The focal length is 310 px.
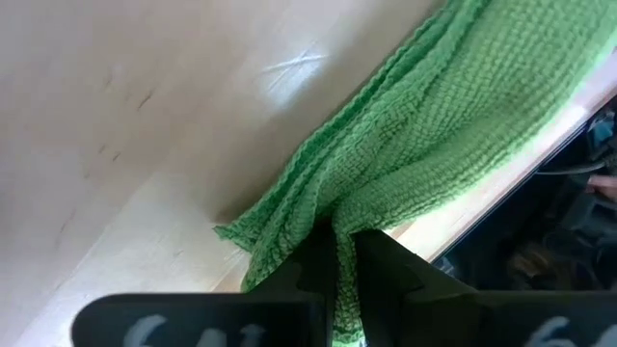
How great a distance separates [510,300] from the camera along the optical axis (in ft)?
0.11

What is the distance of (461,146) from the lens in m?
0.10

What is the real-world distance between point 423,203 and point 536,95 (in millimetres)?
49

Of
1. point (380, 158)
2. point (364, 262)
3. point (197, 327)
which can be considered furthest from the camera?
point (380, 158)

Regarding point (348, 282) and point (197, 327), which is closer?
point (197, 327)

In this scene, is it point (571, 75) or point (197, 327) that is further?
point (571, 75)

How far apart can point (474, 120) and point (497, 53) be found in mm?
21

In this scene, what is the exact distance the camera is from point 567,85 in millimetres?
94

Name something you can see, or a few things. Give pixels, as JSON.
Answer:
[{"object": "green towel", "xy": [326, 204]}]

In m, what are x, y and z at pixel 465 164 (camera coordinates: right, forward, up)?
(0.048, 0.097, 0.004)

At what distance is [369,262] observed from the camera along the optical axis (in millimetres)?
76

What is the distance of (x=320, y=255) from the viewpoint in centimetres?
7.5

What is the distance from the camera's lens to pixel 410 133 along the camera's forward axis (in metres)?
0.10

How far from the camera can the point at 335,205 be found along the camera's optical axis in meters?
0.10

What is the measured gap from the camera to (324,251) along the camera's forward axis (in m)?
0.08

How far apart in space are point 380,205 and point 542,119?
0.06 m

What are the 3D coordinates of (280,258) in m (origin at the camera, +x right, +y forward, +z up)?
(-0.010, 0.095, -0.025)
